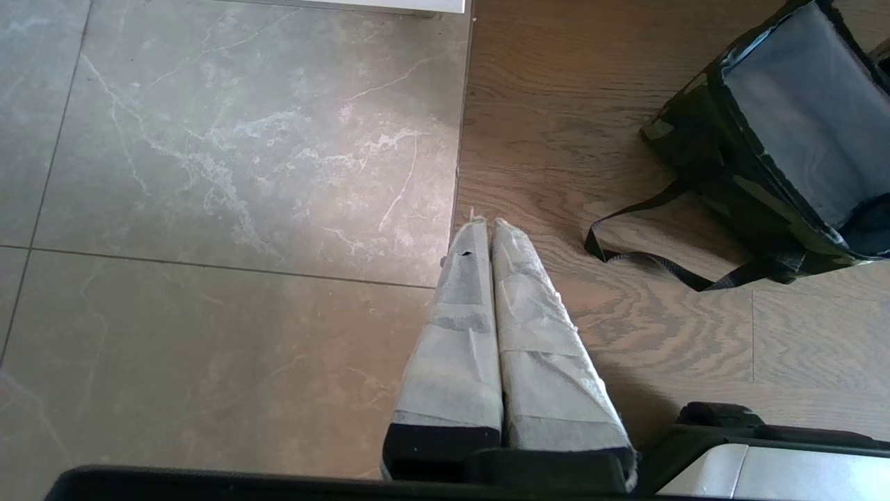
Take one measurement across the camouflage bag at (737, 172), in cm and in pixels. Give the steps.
Actual size ≈ 30.3 cm
Opposite edges: (737, 40), (737, 285)
Size in pixels = 285 - 40 = 245 px
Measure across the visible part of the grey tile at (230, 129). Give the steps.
Actual size ≈ 59.5 cm
Opposite edges: (67, 114), (457, 151)
Size in pixels = √((457 - 67)² + (151 - 114)²) = 392 px
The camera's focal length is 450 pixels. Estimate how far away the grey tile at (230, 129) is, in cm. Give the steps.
Distance = focal length × actual size / size in pixels = 450 × 59.5 / 392 = 68.3 cm
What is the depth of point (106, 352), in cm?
61.8
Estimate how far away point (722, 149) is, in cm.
53.8
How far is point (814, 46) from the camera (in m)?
0.563
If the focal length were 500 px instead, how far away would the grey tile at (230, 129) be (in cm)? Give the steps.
Distance = focal length × actual size / size in pixels = 500 × 59.5 / 392 = 75.9 cm
